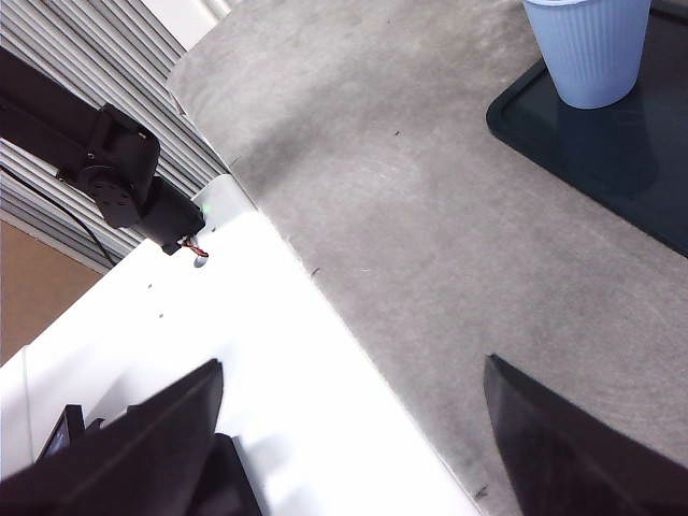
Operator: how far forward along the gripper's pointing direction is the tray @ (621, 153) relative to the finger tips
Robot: about 0.242 meters
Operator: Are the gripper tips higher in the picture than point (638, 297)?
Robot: no
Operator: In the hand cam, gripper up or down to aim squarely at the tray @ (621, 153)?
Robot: up
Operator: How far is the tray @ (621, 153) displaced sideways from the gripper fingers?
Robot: right: 0.189 meters
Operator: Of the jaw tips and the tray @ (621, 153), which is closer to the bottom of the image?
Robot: the jaw tips
